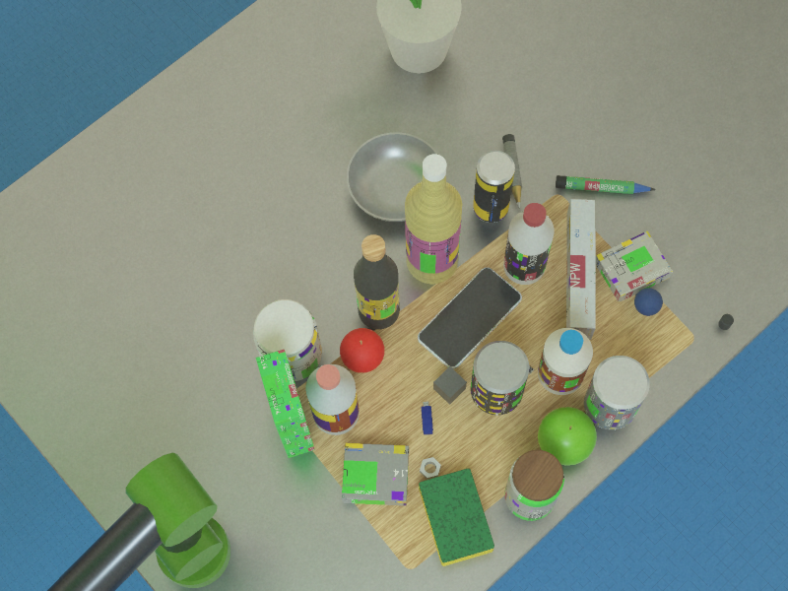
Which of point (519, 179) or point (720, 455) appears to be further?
point (720, 455)

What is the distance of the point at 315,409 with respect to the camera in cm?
164.8

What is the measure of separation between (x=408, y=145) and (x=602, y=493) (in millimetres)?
901

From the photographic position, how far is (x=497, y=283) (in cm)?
181.3

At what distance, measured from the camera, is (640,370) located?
1.654 meters

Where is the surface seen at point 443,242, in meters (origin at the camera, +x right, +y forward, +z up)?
(0.067, 1.691, 0.071)

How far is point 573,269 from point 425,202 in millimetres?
277

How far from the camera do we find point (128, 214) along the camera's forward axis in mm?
1873

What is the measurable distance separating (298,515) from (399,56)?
27.83 inches

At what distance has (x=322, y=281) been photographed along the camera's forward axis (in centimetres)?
182.8

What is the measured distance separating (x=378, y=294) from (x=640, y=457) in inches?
38.64

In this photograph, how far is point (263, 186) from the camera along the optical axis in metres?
1.886

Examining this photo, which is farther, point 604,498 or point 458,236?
point 604,498

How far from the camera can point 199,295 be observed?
71.81 inches

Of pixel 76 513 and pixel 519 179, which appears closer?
pixel 519 179

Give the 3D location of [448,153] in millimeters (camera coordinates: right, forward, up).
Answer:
(83, 1900, 215)

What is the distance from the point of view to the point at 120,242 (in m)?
1.857
